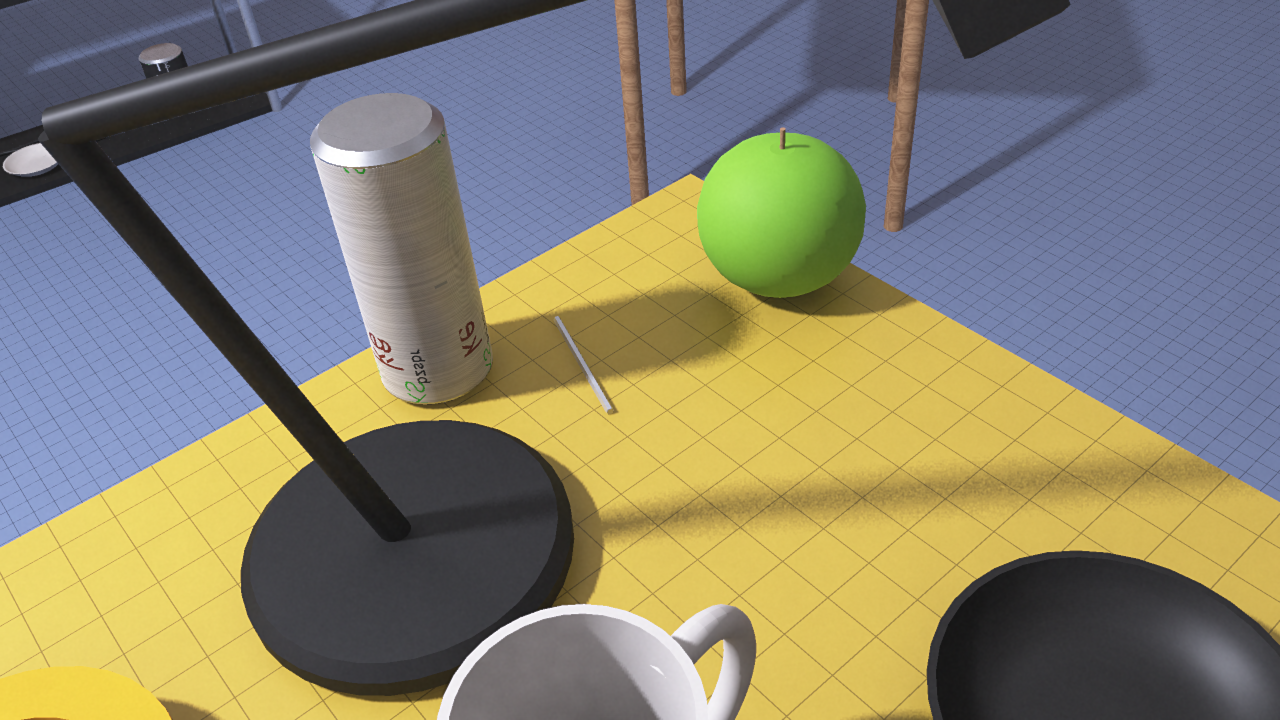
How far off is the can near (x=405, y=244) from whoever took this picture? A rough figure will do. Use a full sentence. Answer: Seen from the camera, the can near (x=405, y=244) lies at a depth of 0.44m.
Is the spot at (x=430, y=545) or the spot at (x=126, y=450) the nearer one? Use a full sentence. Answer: Between the spot at (x=430, y=545) and the spot at (x=126, y=450), the one that comes first in depth is the spot at (x=430, y=545).
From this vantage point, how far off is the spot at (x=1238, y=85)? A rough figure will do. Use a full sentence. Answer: In camera coordinates, the spot at (x=1238, y=85) has a depth of 1.87m.
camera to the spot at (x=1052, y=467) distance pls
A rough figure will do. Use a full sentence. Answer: The spot at (x=1052, y=467) sits 0.46m from the camera.
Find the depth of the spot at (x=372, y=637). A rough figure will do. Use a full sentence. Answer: The camera's distance to the spot at (x=372, y=637) comes out to 0.39m.
